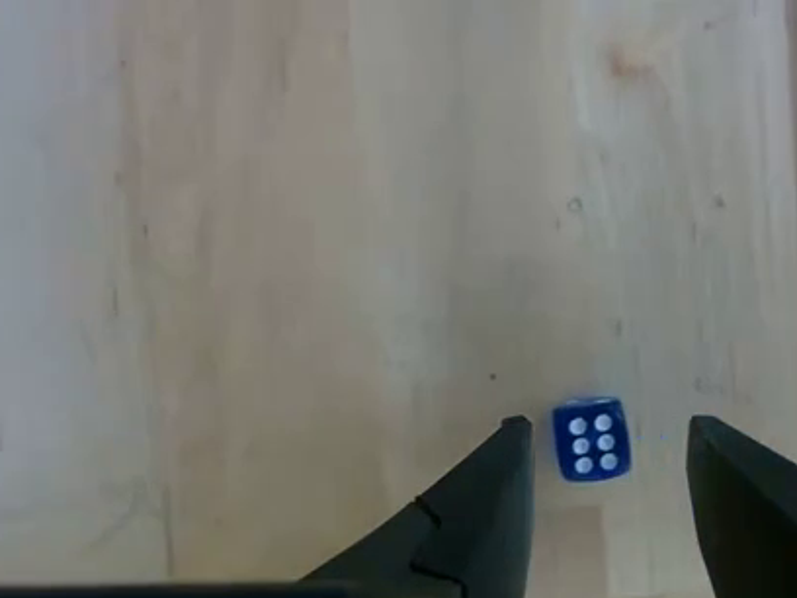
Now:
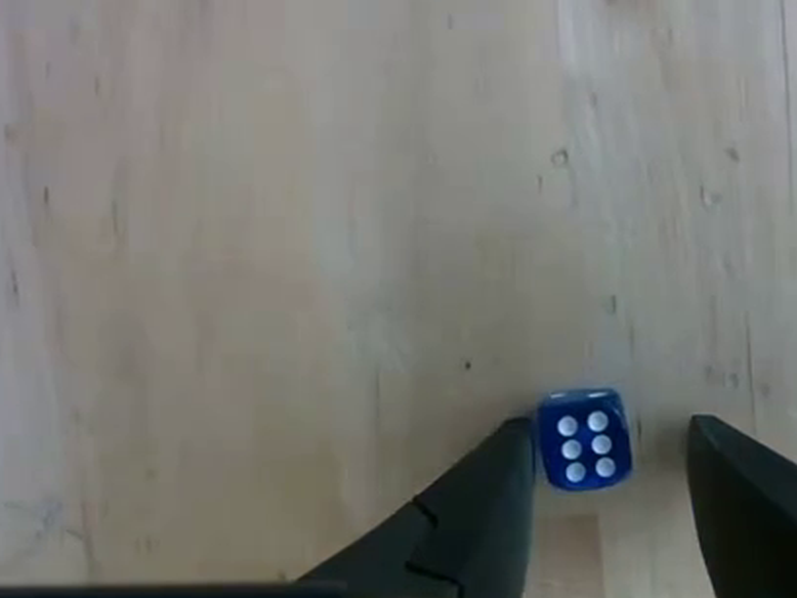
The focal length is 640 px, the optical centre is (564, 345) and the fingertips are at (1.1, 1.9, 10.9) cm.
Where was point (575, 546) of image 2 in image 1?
[581, 533]
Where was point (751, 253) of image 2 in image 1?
[735, 284]
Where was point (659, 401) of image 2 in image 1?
[656, 407]
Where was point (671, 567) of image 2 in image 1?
[667, 552]
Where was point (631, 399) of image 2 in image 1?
[631, 405]
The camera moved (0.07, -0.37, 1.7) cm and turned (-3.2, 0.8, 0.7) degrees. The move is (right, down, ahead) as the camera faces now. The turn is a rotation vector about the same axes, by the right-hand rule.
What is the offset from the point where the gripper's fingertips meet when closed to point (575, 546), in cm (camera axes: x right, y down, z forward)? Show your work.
In image 1: (581, 533)
Lens distortion: small
With the camera's turn undone = (581, 533) rotated by (3.2, -0.8, -0.7) degrees = (574, 495)
Parallax in y = 495 - 546 = -51 px
Pixels from centre = 495 - 345 = 150 px
Depth = (focal length · move down - pixels from centre · move ahead) / parallax = (640 · (-0.37) - 150 · 1.7) / (-51) = (-236.8 - 255) / (-51) = -491.8 / (-51) = 9.6 cm
Right of the camera = (x - centre x) · depth / focal length = (575 - 564) · 9.6 / 640 = 0.2 cm
Down from the camera = (y - centre y) · depth / focal length = (546 - 345) · 9.6 / 640 = 3.0 cm
From the fingertips = (right, down, depth) - fingertips = (0.2, 3.0, 9.6) - (1.1, 1.9, 10.9) = (-0.9, 1.1, -1.3) cm
Between the fingers? yes
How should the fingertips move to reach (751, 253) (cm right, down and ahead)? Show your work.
In image 1: (735, 284)
Lens distortion: small
With the camera's turn undone = (735, 284) rotated by (3.2, -0.8, -0.7) degrees = (726, 246)
Parallax in x = 726 - 751 = -25 px
Pixels from centre = 726 - 564 = 162 px
Depth = (focal length · move right - pixels from centre · move ahead) / parallax = (640 · 0.07 - 162 · 1.7) / (-25) = (44.8 - 275.4) / (-25) = -230.6 / (-25) = 9.2 cm
Right of the camera = (x - centre x) · depth / focal length = (751 - 564) · 9.2 / 640 = 2.7 cm
Down from the camera = (y - centre y) · depth / focal length = (253 - 345) · 9.2 / 640 = -1.3 cm
From the fingertips = (right, down, depth) - fingertips = (2.7, -1.3, 9.2) - (1.1, 1.9, 10.9) = (1.6, -3.2, -1.7) cm
Between the fingers? no
